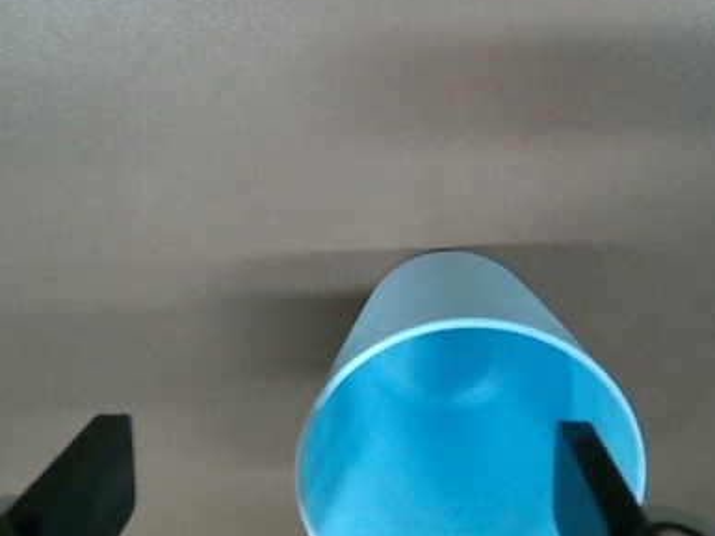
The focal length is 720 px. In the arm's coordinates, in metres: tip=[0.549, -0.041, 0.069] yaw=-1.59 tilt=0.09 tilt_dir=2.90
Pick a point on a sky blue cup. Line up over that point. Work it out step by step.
Sky blue cup: at (455, 379)
Spot straight below the gripper: (363, 334)
Offset right in the picture ≈ 0.030 m
Offset up in the picture ≈ -0.016 m
Picture right, in the arm's axes = (cos(yaw), sin(yaw)) = (cos(-1.59), sin(-1.59)) = (-0.019, -1.000)
Picture up, in the arm's axes = (-sin(yaw), cos(yaw)) = (1.000, -0.019)
Move = offset right * picture right + offset up * picture up = 0.030 * (-0.019, -1.000) + (-0.016) * (1.000, -0.019) = (-0.017, -0.030) m
Target = tip + move = (0.549, -0.041) + (-0.017, -0.030) = (0.532, -0.071) m
Length of the move = sqrt((-0.017)^2 + (-0.030)^2) = 0.034 m
Lined up to begin with (within 0.02 m)? 0.034 >= 0.02, so no
